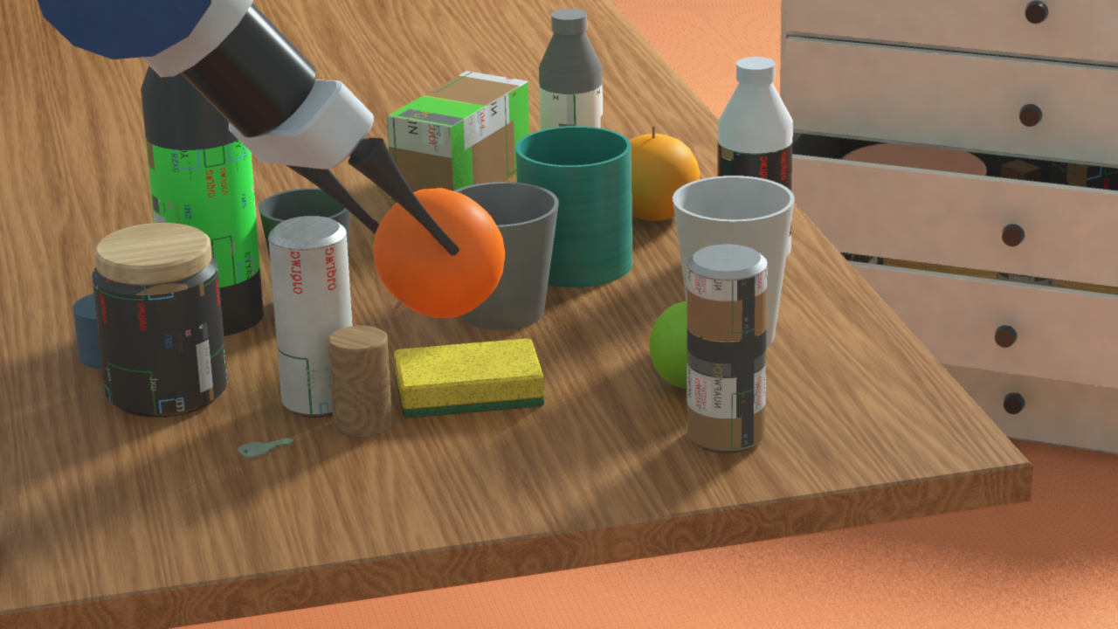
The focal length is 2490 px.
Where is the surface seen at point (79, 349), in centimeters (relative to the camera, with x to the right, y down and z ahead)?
(-35.2, 2.6, 182.9)

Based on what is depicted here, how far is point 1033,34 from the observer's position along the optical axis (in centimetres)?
295.1

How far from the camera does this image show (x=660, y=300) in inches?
75.23

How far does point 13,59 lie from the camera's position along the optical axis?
2477 millimetres

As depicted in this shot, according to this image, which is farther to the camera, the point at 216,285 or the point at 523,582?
the point at 523,582

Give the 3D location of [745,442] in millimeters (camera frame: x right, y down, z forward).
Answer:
(125, 86, 1674)

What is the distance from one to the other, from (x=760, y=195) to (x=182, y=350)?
43.8 centimetres

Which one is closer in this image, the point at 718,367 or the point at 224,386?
the point at 718,367

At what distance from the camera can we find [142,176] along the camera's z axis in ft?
7.14

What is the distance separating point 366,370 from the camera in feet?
5.55

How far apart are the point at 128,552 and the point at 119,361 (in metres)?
0.20

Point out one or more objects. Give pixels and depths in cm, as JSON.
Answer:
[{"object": "can", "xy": [308, 307], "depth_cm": 170.3}, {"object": "cylinder", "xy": [360, 381], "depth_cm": 169.4}]

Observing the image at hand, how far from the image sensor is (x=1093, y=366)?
3.01 metres

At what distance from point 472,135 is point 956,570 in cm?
106.9

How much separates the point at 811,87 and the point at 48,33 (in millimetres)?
990

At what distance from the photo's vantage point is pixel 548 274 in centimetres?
188.1

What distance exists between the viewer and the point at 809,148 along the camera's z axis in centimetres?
320.3
